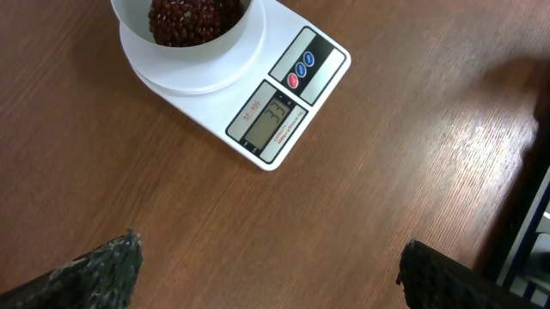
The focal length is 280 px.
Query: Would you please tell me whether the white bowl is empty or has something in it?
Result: The white bowl has small dark reddish-brown pieces in it.
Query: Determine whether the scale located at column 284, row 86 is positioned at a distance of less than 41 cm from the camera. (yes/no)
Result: yes
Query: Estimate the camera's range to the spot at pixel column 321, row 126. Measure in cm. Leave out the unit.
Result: 29.7
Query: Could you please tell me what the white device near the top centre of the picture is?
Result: It is a digital kitchen scale.
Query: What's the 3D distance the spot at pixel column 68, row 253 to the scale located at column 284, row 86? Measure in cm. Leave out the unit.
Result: 27.4
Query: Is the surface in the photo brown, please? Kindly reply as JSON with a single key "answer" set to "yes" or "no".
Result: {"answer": "yes"}
